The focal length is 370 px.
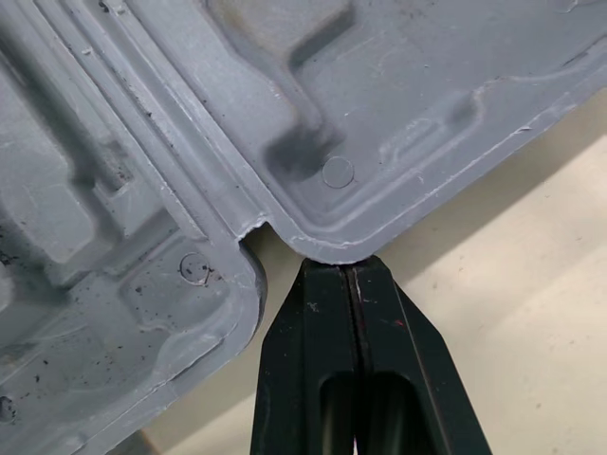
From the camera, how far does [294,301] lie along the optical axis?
74 mm

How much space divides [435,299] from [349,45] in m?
0.07

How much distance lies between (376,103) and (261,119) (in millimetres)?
31

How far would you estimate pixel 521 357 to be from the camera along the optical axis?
0.324 feet

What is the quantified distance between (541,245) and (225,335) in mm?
84

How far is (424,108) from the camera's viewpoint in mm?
94

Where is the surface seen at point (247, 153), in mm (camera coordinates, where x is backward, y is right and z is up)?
(-86, -13, 17)

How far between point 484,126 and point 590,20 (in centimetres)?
3.9

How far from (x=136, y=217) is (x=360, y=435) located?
7.2 cm

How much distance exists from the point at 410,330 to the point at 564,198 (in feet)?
0.21

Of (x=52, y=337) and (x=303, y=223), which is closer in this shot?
(x=303, y=223)

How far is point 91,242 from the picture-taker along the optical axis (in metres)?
0.09

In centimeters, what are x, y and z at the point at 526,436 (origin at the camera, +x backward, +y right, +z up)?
(-9.9, 6.0, -5.6)

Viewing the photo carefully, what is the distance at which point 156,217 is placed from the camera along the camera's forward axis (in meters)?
0.10

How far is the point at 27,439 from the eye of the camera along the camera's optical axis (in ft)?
0.33

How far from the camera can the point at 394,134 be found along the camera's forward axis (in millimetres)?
95

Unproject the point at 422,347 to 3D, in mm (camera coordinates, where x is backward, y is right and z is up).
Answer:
(-63, 20, -20)

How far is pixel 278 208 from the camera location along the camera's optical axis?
0.269ft

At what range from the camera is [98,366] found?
10.3 cm
